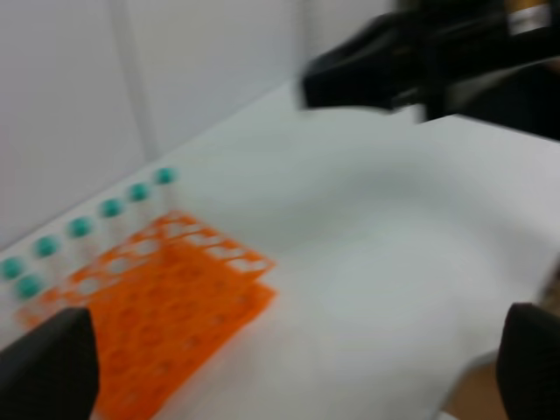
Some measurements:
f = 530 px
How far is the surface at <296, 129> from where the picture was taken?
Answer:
approximately 87.1 centimeters
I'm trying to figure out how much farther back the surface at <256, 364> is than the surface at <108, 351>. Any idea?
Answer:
approximately 38.0 centimeters
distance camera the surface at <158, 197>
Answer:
approximately 71.3 centimeters
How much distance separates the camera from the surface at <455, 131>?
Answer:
approximately 85.7 centimeters
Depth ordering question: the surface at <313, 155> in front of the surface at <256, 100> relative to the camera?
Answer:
yes
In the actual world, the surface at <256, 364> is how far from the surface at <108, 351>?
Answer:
approximately 39.6 centimeters
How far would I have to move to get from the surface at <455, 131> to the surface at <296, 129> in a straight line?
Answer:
approximately 25.6 centimeters
